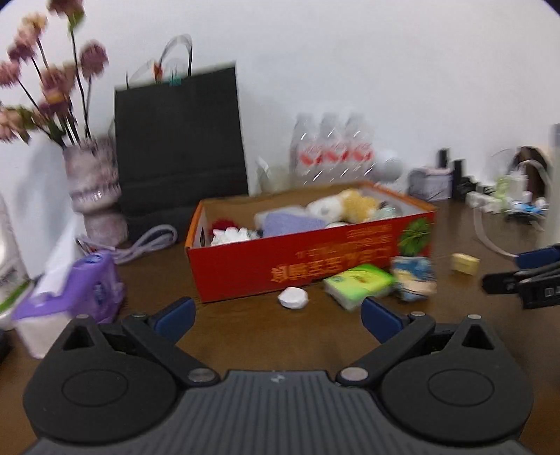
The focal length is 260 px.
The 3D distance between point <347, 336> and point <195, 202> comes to 0.362 m.
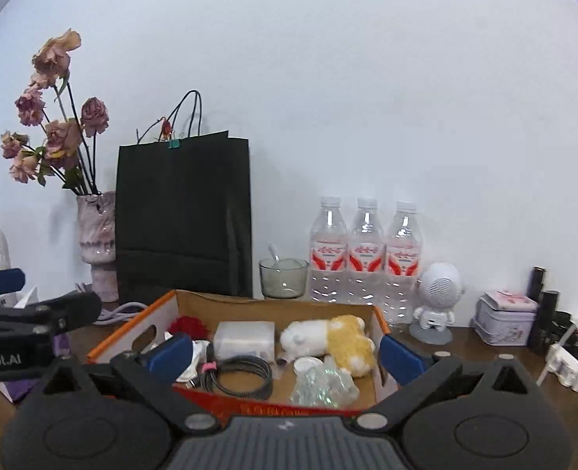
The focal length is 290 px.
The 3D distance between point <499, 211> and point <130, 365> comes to 0.565 m.
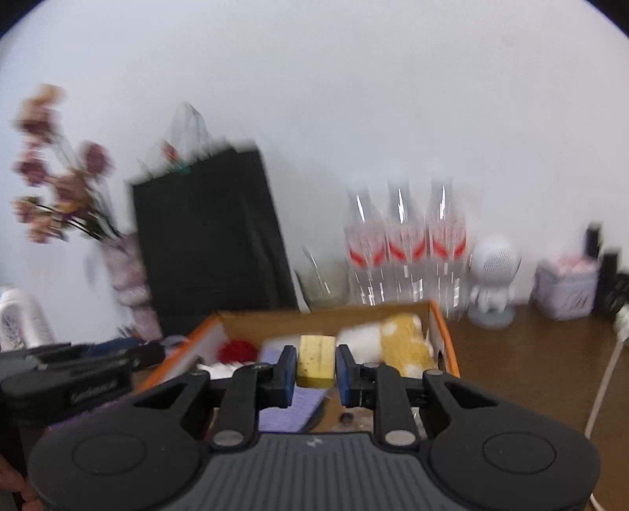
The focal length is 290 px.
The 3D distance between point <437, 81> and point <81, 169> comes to 0.604 m.
